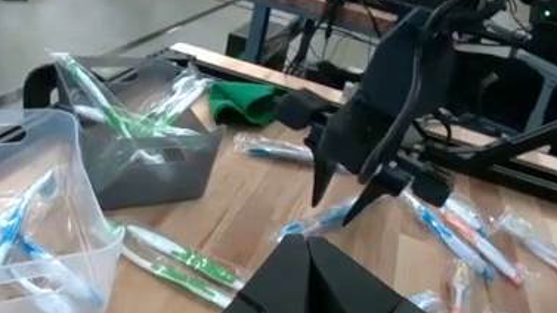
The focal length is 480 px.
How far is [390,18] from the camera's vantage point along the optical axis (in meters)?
1.642

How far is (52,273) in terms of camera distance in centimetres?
28.3

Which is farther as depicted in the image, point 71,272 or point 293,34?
point 293,34

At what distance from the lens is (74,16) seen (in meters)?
3.601

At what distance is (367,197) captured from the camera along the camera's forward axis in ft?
1.562

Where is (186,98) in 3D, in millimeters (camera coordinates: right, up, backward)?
(-106, 67, -554)

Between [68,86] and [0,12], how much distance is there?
3433 mm

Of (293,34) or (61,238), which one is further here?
(293,34)

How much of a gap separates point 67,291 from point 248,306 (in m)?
0.272

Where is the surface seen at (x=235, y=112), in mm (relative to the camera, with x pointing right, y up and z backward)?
(-60, 60, -668)

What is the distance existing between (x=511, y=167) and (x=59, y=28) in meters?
3.340

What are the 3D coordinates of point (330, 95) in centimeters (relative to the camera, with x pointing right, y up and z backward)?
(8.8, 10.4, -83.3)

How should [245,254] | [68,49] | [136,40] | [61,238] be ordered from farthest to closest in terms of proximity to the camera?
1. [136,40]
2. [68,49]
3. [245,254]
4. [61,238]

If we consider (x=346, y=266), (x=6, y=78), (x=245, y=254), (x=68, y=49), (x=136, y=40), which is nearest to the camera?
(x=346, y=266)

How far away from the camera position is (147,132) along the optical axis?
49.8cm

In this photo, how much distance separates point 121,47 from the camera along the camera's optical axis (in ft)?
10.650

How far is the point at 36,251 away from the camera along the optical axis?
1.183 feet

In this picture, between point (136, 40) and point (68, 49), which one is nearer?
point (68, 49)

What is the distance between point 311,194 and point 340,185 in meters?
0.050

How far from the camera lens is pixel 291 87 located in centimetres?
80.7

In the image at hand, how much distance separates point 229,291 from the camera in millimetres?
389

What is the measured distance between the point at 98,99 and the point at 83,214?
155mm

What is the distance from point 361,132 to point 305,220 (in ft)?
0.475
